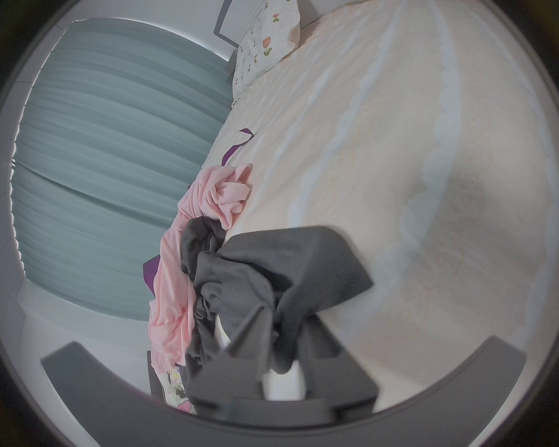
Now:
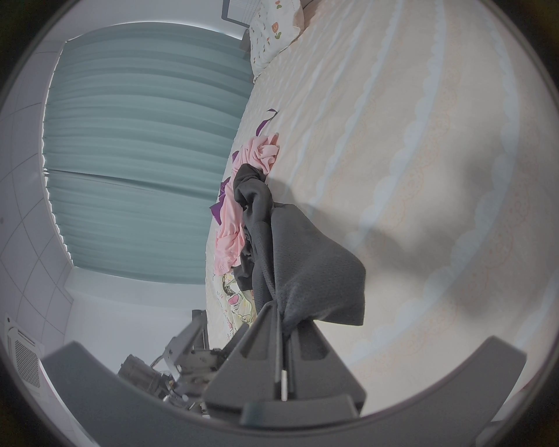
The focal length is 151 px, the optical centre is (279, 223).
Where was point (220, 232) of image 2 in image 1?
[154, 317]
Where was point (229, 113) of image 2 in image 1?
[201, 137]
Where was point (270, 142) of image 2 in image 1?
[237, 178]
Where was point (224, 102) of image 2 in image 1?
[198, 124]
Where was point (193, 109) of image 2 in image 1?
[164, 126]
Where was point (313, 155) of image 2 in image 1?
[330, 224]
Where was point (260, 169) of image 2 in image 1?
[217, 221]
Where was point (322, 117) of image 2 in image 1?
[347, 143]
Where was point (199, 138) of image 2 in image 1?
[166, 159]
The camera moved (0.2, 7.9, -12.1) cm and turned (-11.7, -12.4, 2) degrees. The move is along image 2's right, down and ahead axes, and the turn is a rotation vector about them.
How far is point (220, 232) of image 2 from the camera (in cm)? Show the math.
Match in image 1: (154, 317)
Lens distortion: too large to triangulate
Depth ≈ 31.7 cm
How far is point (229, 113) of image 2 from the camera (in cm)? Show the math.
Match in image 1: (201, 137)
Lens distortion: too large to triangulate
Depth ≈ 117.3 cm
